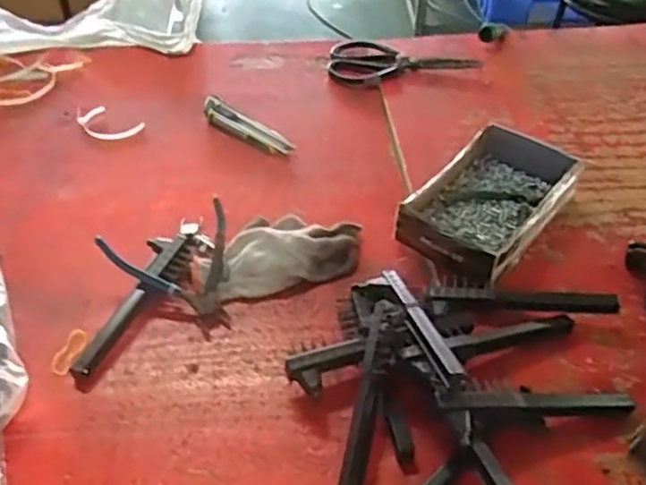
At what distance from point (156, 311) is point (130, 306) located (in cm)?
2.6

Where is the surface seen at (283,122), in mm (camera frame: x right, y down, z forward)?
(-54, -164, 912)

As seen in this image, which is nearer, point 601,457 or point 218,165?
point 601,457

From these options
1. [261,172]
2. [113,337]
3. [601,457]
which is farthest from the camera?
[261,172]

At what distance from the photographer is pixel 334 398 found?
59.7 centimetres

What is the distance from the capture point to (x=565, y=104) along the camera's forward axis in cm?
93.3

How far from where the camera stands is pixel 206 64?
101.5cm

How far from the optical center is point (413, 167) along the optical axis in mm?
836

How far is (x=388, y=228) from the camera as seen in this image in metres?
0.753

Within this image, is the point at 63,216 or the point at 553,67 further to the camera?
the point at 553,67

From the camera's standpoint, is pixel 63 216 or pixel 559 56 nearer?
pixel 63 216

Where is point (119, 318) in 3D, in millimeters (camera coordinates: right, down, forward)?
(-198, 74, 653)

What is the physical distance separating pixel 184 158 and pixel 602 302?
52.5cm

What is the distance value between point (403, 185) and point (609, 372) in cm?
31.8

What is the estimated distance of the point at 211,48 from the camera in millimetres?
1050

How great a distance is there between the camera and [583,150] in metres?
0.841

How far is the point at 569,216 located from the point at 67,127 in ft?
2.148

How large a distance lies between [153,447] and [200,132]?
0.459 meters

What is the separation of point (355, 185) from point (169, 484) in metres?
0.413

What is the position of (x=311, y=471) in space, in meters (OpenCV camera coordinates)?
(-0.009, 0.187, 0.549)

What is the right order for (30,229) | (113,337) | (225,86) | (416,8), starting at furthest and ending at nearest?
(416,8) → (225,86) → (30,229) → (113,337)

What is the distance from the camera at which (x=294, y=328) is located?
65.7 centimetres

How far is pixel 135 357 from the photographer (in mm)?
632
